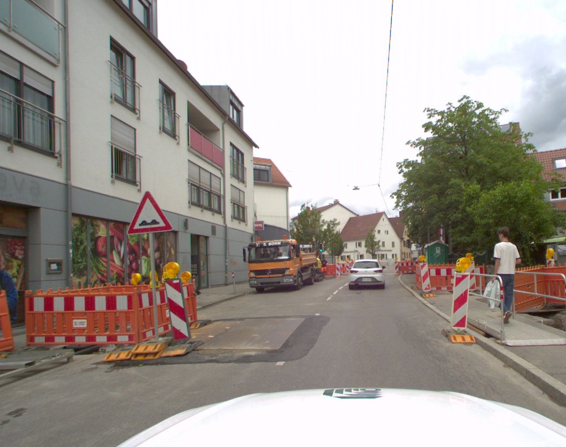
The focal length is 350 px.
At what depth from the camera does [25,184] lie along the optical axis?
10565 mm

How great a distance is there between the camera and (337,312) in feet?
30.8

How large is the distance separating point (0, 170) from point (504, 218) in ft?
47.8

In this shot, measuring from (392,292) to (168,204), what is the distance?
1052 cm

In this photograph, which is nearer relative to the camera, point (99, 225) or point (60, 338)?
point (60, 338)

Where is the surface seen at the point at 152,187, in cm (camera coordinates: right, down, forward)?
(-511, -139, 1590)

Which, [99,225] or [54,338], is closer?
[54,338]

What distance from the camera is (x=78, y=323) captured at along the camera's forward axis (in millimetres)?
8356

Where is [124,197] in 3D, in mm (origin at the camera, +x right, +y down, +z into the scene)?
(-5495, -840, 14207)

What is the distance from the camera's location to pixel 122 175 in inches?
587

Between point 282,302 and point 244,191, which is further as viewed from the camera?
point 244,191

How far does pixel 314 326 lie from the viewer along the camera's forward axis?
25.1ft

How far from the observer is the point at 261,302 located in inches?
531

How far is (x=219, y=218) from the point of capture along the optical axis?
22.1 metres

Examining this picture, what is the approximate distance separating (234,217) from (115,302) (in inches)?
703

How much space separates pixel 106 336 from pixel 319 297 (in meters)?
7.99

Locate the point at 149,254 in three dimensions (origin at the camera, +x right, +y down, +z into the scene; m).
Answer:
(-5.16, 1.30, 15.47)

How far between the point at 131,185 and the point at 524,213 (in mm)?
15055

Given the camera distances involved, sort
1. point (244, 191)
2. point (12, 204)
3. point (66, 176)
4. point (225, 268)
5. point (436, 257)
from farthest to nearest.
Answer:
1. point (244, 191)
2. point (225, 268)
3. point (436, 257)
4. point (66, 176)
5. point (12, 204)

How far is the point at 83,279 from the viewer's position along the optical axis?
477 inches

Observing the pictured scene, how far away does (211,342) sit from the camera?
6669 millimetres

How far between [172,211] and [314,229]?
27.4 metres

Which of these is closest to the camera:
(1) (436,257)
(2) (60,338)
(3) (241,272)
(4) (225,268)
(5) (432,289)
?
(2) (60,338)
